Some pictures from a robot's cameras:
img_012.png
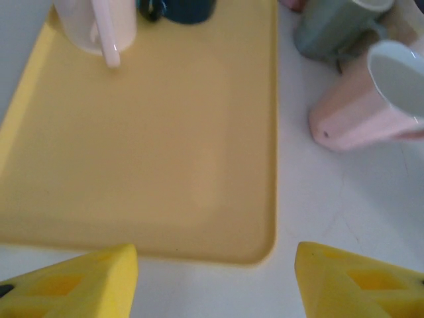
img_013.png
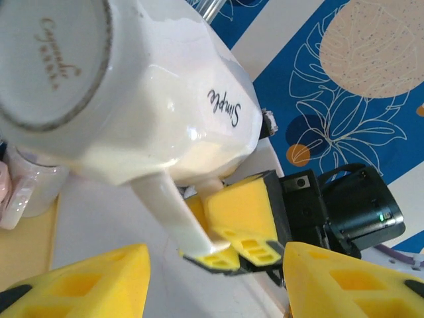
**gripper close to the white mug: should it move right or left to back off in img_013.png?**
right

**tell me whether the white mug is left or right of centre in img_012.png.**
left

